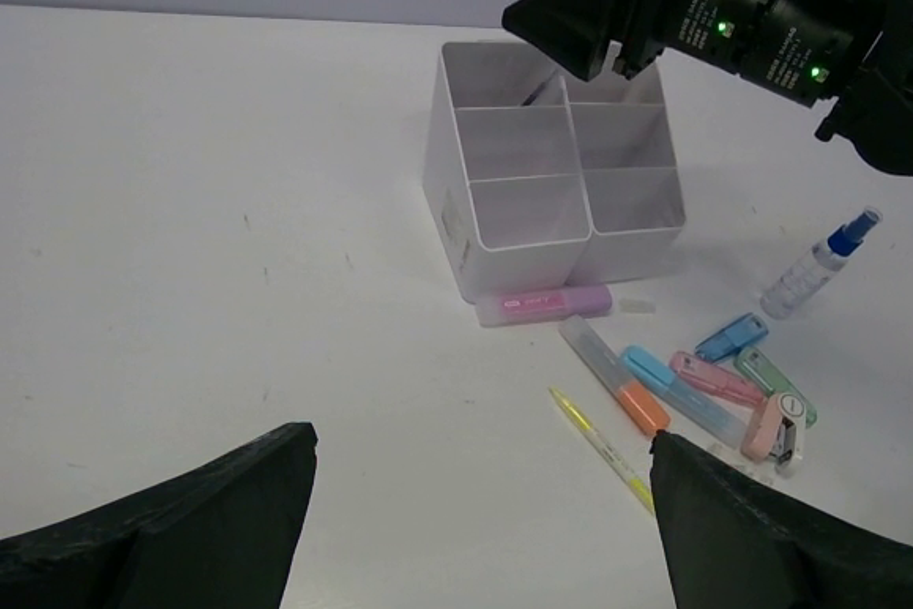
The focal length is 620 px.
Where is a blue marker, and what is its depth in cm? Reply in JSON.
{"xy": [642, 365], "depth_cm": 50.1}
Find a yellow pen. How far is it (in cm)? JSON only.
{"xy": [584, 425], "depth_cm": 47.3}
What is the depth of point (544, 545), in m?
0.423
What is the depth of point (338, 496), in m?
0.404
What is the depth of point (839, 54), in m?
0.326
